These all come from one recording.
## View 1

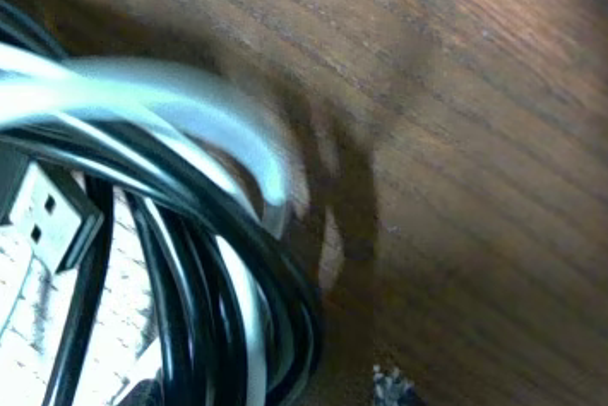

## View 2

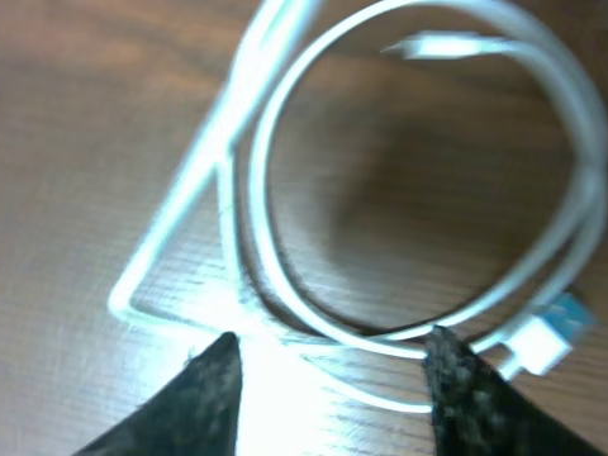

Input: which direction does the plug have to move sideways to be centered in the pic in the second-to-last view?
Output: Right.
